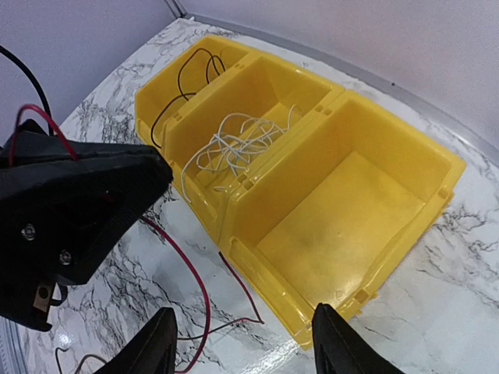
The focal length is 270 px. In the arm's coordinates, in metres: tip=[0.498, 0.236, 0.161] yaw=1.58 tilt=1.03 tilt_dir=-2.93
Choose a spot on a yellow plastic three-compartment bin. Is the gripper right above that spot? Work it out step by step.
Yellow plastic three-compartment bin: at (233, 187)
Spot straight below the gripper: (292, 324)
Offset right in the image ~ -0.030 m
Offset up in the image ~ 0.101 m
Image right, in the arm's axes = (cos(yaw), sin(yaw)) = (cos(1.58), sin(1.58)) = (-0.009, 1.000)
Image up, in the arm's axes = (-sin(yaw), cos(yaw)) = (-1.000, -0.009)
Move = offset right * image right + offset up * image up = -0.030 * (-0.009, 1.000) + 0.101 * (-1.000, -0.009) = (-0.101, -0.031) m
Goal = tip + move = (0.498, 0.236) + (-0.101, -0.031) = (0.397, 0.205) m
Length of the move = sqrt((-0.101)**2 + (-0.031)**2) = 0.106 m
Lined up (within 0.02 m)? 0.106 >= 0.02, so no
